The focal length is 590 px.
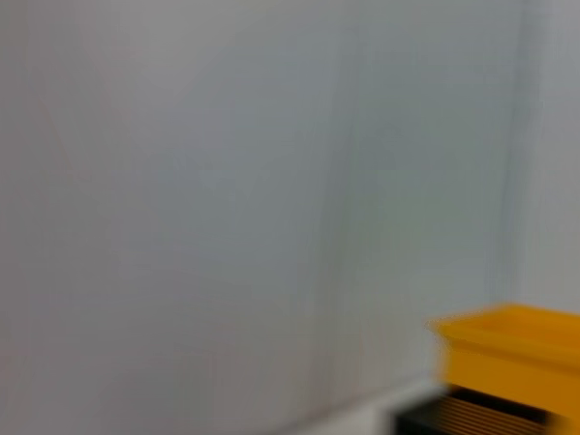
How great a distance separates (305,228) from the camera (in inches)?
22.07

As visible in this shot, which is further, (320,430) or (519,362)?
(320,430)

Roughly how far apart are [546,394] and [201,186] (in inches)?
12.25

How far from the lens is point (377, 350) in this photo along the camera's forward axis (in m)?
0.67

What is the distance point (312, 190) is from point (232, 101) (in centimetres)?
12.7

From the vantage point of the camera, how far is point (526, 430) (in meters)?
0.33

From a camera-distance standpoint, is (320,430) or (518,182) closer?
(320,430)

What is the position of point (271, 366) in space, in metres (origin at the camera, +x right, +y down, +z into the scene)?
(-0.017, 0.139, 0.547)

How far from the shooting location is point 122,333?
430 millimetres

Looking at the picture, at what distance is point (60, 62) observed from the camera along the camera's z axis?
37.2 cm

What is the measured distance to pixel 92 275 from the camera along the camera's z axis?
1.330ft

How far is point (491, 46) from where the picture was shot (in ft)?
2.59

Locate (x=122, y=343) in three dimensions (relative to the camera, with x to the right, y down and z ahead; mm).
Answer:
(-122, 92, 431)

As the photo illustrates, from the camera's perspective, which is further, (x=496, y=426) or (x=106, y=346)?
(x=106, y=346)

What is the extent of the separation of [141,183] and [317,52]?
217mm

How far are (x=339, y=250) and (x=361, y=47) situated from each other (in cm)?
20.5

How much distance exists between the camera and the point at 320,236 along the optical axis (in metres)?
0.58
